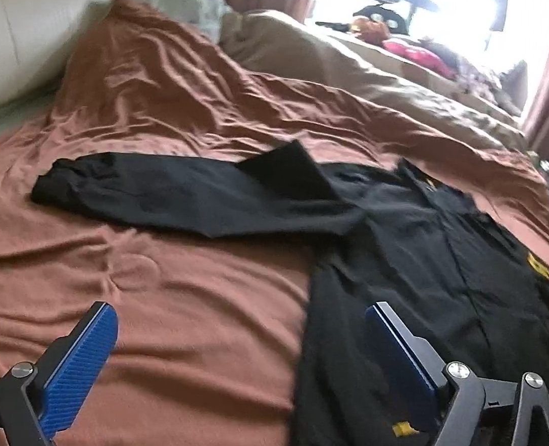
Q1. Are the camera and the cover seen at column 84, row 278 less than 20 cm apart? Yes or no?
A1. No.

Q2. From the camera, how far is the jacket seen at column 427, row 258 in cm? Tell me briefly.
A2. Maybe 44.7 cm.

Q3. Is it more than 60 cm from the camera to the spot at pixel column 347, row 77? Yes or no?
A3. Yes.

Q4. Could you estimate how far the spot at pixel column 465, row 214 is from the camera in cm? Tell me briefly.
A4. About 59.3 cm from the camera.

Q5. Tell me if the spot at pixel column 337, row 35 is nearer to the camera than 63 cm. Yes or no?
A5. No.

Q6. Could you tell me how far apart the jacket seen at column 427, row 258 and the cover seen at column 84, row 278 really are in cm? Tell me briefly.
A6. Approximately 47.3 cm.

